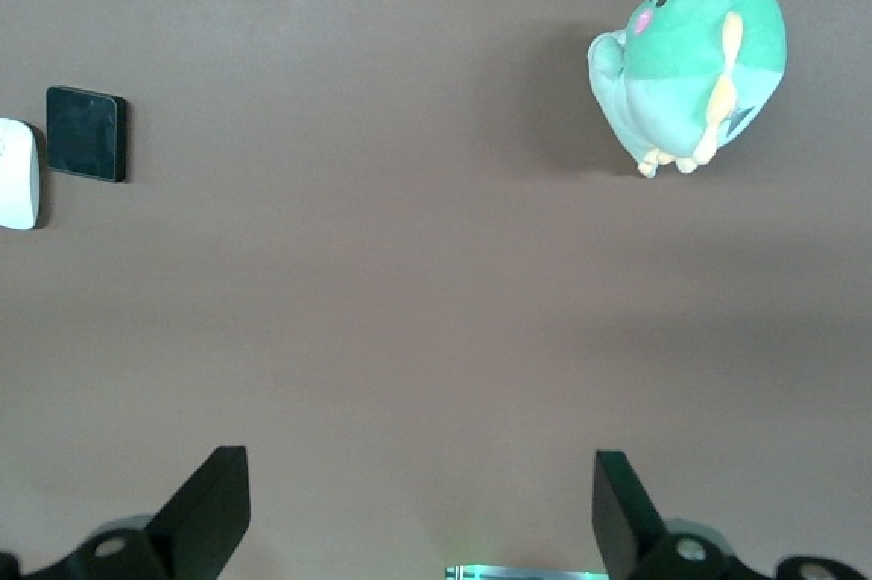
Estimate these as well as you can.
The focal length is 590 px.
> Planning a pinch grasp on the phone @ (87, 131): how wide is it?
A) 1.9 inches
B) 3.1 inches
B) 3.1 inches
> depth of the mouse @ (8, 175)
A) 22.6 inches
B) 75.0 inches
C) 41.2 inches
A) 22.6 inches
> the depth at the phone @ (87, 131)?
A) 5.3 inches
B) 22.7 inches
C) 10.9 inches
B) 22.7 inches
